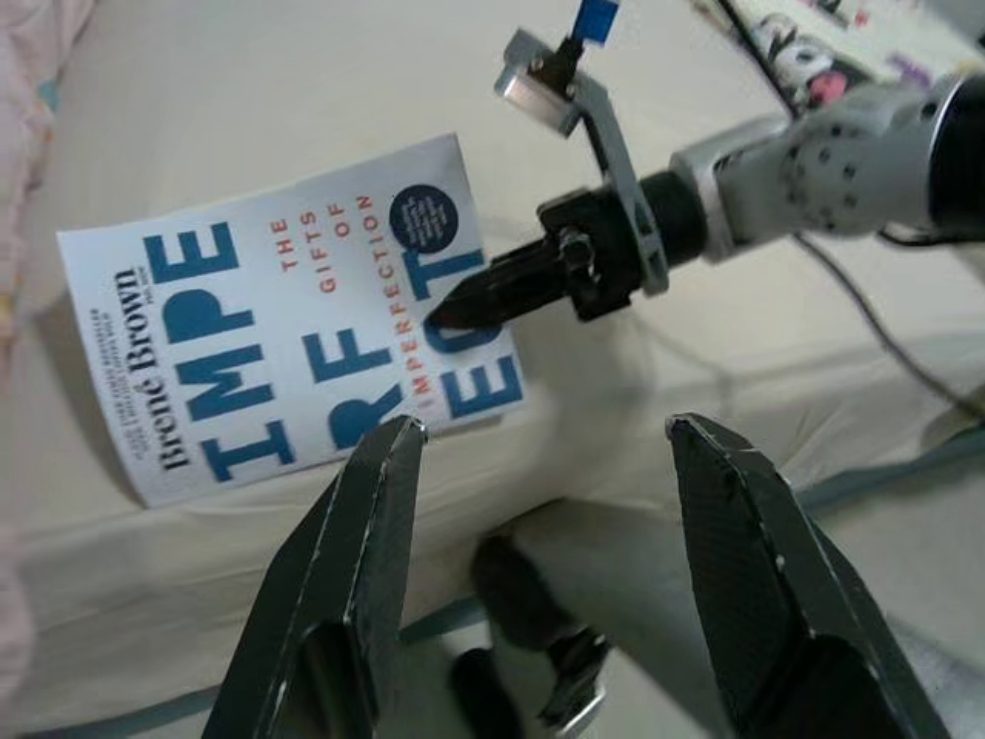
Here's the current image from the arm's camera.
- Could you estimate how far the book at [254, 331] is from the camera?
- Somewhere near 29.8 centimeters.
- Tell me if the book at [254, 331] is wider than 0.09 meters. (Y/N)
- Y
